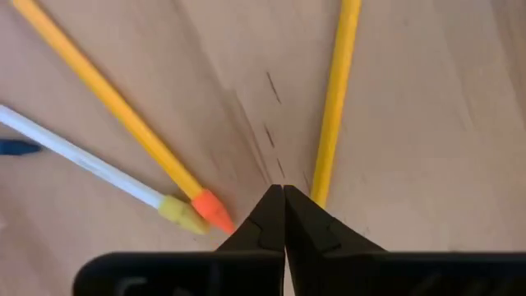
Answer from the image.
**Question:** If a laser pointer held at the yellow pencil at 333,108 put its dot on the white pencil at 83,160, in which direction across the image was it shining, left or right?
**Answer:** Left

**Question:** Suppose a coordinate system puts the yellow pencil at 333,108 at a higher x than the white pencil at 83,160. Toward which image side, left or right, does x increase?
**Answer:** Right

